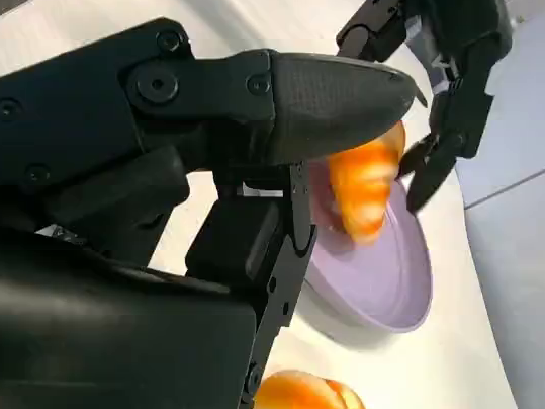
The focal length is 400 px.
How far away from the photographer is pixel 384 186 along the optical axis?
0.908 feet

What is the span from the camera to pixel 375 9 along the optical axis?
0.264 m

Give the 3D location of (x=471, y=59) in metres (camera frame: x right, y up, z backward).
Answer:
(0.112, 0.082, -0.228)

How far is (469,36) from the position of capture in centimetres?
22.5

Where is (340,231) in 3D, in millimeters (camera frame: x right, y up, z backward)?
(51, -21, -303)

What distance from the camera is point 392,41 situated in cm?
26.6

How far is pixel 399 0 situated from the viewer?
9.84 inches

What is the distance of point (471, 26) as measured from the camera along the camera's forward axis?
223 millimetres

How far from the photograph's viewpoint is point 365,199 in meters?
0.276

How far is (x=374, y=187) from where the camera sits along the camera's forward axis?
0.899 feet

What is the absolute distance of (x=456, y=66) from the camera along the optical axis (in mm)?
234
